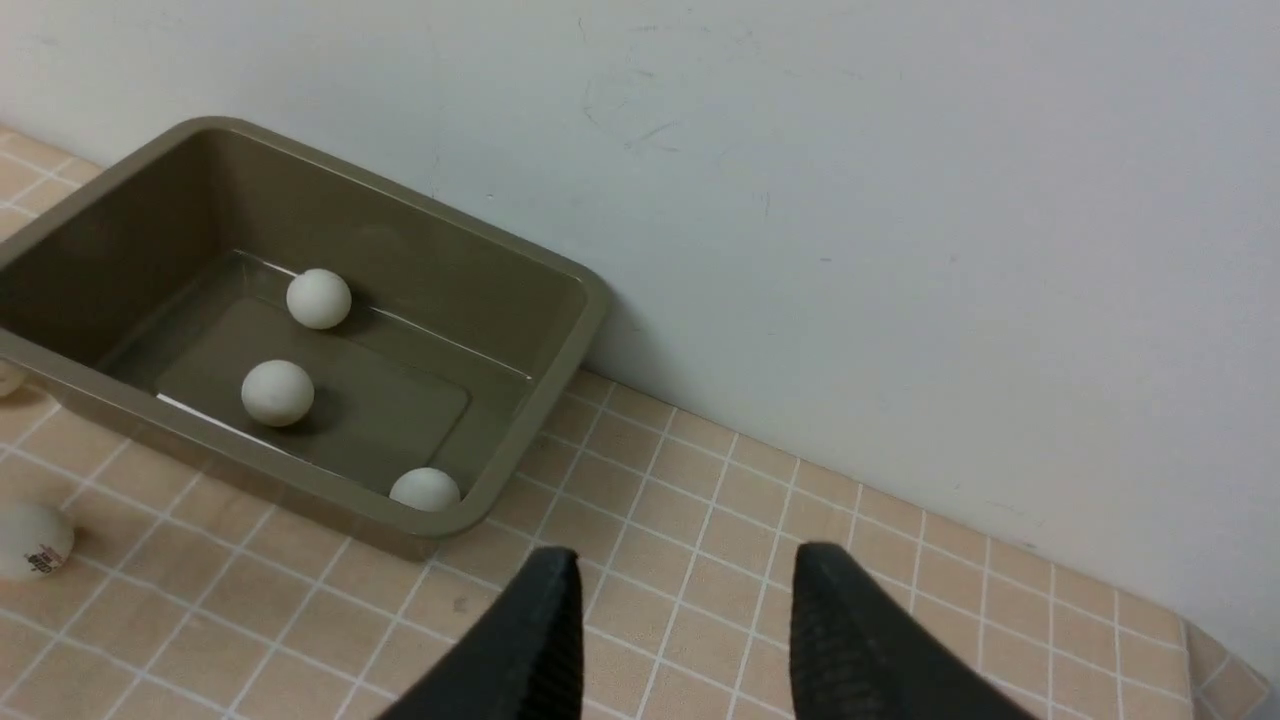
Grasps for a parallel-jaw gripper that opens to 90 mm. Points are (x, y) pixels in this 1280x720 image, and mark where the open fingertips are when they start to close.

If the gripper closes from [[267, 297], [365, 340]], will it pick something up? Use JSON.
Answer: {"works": true}

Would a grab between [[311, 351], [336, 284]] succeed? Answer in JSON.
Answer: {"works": false, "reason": "blocked"}

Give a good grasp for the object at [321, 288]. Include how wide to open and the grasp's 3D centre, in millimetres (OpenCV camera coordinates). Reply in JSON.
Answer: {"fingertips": [[268, 288], [374, 339]], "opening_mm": 83, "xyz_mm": [-232, -43, 623]}

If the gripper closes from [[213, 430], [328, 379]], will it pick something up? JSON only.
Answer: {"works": true}

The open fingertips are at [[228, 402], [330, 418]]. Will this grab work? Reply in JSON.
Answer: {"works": true}

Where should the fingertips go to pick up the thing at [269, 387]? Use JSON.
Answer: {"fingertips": [[225, 414], [330, 407]]}

